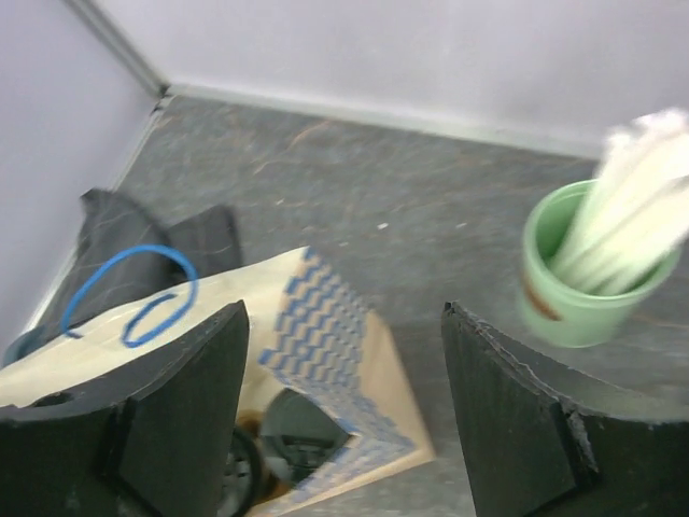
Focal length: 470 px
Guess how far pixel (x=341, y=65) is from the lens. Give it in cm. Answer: 63.2 cm
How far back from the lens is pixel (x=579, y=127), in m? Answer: 0.562 m
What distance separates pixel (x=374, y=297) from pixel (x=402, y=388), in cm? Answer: 13.4 cm
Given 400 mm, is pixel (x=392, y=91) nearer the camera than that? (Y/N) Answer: N
